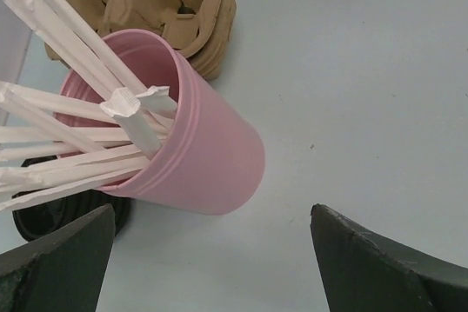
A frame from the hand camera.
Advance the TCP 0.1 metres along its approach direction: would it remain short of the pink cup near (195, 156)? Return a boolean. False
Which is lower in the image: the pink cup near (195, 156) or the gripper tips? The gripper tips
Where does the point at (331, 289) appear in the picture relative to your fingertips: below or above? Below
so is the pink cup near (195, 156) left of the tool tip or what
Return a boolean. True
